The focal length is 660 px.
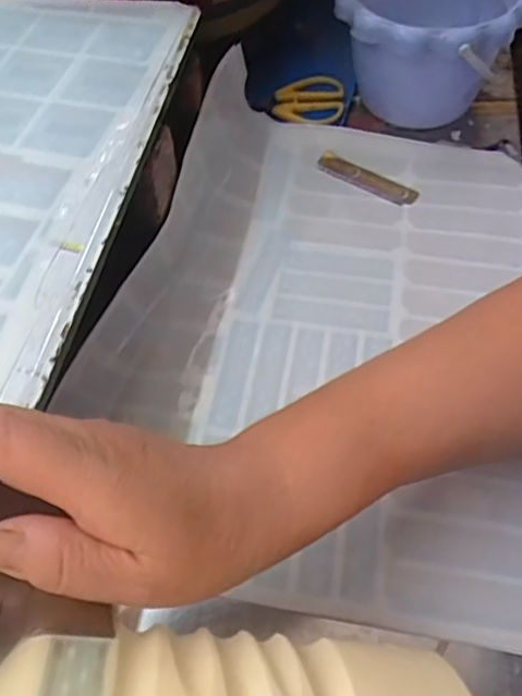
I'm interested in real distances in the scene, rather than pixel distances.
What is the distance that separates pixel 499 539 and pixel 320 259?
23.6cm

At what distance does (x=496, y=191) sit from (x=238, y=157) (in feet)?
0.725

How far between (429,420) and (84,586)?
166 millimetres

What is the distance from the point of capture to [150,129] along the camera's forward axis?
407mm

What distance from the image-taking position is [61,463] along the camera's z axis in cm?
23.3

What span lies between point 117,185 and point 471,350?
0.219m

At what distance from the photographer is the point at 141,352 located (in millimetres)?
465

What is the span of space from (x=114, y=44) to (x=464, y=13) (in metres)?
0.324

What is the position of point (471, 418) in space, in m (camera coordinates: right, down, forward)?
(0.101, 0.034, 0.322)

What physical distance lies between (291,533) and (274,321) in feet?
0.730

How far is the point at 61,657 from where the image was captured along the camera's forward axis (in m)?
0.232

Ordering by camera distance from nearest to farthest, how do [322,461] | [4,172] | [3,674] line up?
[3,674] < [322,461] < [4,172]

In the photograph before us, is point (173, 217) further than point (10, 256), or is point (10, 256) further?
point (173, 217)

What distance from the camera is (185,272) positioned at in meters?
0.495

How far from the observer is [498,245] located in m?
0.518

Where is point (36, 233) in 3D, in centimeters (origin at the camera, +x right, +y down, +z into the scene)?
(-12.6, -6.4, 36.9)

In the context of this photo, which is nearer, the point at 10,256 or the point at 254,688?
the point at 254,688

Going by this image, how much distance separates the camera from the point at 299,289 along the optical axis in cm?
50.0

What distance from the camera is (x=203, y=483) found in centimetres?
26.3

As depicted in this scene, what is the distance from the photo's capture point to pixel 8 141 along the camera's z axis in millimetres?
408

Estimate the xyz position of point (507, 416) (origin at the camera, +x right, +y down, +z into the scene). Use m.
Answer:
(0.121, 0.033, 0.329)

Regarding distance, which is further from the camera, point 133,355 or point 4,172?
point 133,355

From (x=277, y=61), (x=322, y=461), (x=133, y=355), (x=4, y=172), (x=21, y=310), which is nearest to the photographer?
(x=322, y=461)
